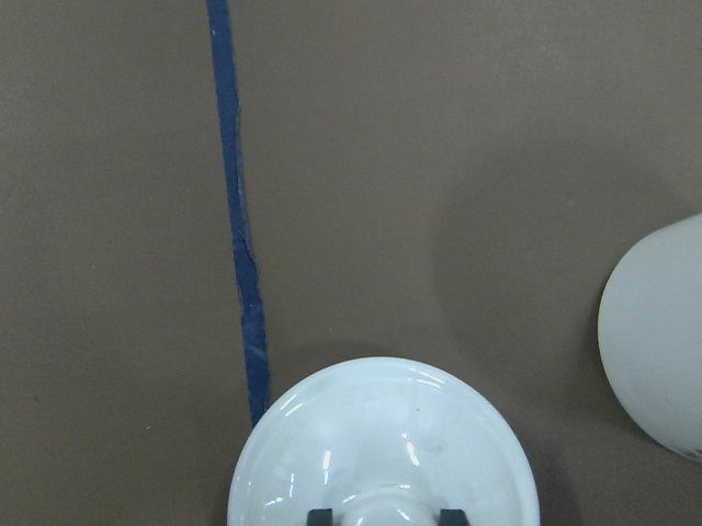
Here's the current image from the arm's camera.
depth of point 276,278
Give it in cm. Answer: It's 21.8 cm away.
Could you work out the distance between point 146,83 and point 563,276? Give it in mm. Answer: About 205 mm apart.
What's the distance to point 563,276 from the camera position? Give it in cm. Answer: Roughly 22.2 cm.
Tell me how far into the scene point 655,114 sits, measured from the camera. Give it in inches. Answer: Maybe 9.3 in.
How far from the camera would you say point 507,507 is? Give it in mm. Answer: Roughly 176 mm.
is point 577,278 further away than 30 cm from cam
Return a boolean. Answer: false
